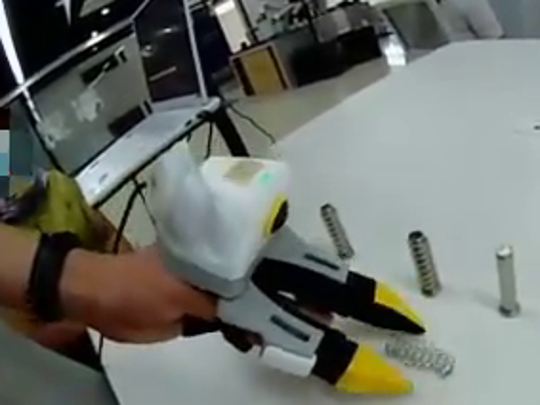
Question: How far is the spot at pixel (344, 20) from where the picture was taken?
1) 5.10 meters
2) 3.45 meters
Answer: 1

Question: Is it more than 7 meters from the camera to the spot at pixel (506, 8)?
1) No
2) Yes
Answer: 1

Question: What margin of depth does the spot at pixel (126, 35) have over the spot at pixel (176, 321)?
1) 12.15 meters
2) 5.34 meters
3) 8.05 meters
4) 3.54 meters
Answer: 2

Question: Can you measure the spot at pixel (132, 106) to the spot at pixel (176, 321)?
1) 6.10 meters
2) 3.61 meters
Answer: 1

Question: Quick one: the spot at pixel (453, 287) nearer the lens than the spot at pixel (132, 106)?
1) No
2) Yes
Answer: 2

